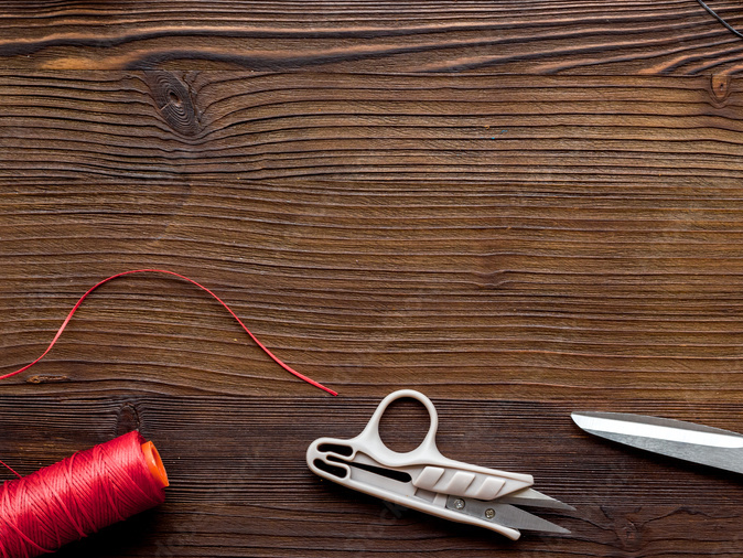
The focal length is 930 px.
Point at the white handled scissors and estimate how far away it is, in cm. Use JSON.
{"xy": [432, 478], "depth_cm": 40.0}
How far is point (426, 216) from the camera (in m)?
0.42
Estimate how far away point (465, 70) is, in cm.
42.8
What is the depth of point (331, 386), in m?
0.42
